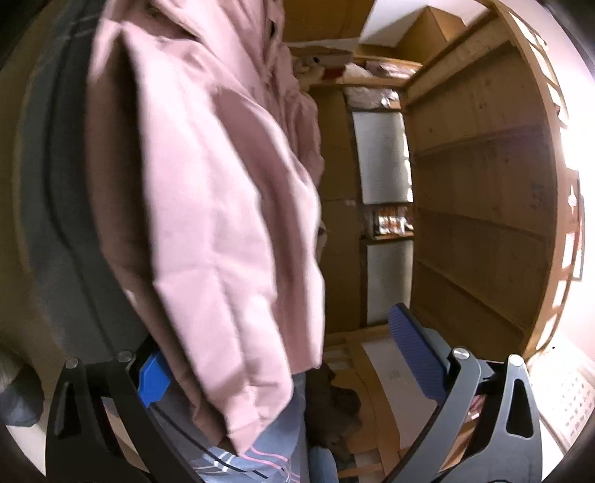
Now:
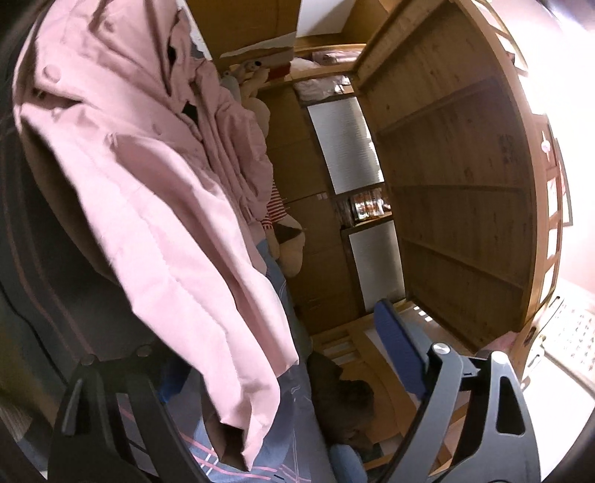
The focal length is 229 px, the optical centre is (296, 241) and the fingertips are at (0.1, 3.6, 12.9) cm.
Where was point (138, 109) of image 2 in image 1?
[243, 67]
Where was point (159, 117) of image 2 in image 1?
[255, 83]
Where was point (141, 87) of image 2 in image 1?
[246, 48]
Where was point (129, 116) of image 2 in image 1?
[237, 72]
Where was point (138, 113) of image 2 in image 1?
[243, 71]
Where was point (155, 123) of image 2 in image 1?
[253, 87]
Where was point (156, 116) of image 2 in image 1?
[253, 81]
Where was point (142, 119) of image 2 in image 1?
[245, 80]
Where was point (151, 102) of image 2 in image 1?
[251, 65]
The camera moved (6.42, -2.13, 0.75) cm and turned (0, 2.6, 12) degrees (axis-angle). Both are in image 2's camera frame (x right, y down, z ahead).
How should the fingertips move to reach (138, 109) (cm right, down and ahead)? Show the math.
Same point in image 1: (243, 67)
Lens distortion: too large to triangulate
Estimated depth ≈ 15.6 cm
Right of the camera ≈ -15.6 cm
Down from the camera ≈ -13.0 cm
Offset = (right, down, depth) - fingertips = (-15.6, -13.0, 15.6) - (0.1, 3.6, 12.9) = (-15.7, -16.6, 2.7) cm
Would closing now pinch that exact spot? no
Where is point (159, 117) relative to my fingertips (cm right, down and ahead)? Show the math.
Same point in image 1: (255, 83)
Lens distortion: too large to triangulate
Estimated depth ≈ 20.1 cm
Right of the camera ≈ -15.9 cm
Down from the camera ≈ -14.3 cm
Offset = (right, down, depth) - fingertips = (-15.9, -14.3, 20.1) - (0.1, 3.6, 12.9) = (-16.0, -17.9, 7.2) cm
Would closing now pinch that exact spot? no
